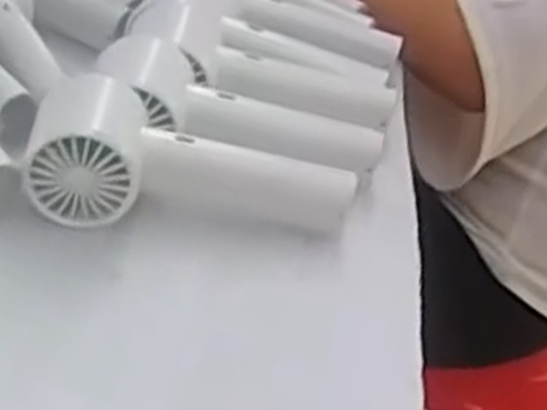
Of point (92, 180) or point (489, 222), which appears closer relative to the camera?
point (92, 180)

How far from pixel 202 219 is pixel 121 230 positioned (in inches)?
1.68

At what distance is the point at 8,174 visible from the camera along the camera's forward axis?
459 millimetres

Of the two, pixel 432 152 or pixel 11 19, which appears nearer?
pixel 11 19

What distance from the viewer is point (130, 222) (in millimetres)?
478

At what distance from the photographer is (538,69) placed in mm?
739

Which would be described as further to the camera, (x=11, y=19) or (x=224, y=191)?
(x=11, y=19)

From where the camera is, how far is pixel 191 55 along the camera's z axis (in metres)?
0.545

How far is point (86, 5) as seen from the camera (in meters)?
0.630

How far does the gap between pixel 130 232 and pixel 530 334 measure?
51.4 centimetres

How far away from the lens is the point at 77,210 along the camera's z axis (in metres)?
0.468

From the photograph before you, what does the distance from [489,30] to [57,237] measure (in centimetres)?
34.4

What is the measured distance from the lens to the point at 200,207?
1.623ft

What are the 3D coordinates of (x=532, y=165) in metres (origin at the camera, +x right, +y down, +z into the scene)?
(0.208, -0.033, 0.844)

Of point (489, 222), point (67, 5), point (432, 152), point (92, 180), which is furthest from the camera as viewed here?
point (489, 222)

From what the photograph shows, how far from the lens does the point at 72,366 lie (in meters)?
0.458

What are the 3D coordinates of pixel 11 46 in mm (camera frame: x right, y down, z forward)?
(-146, -89, 554)

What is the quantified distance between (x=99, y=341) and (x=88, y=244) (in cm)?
4.5

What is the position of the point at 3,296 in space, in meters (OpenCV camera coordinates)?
(-0.122, 0.042, 0.453)

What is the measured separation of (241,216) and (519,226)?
1.368 feet

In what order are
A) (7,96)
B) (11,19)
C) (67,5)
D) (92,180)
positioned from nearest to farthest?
1. (92,180)
2. (7,96)
3. (11,19)
4. (67,5)

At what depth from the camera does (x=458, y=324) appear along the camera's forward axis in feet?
2.888

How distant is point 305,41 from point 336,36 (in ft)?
0.102
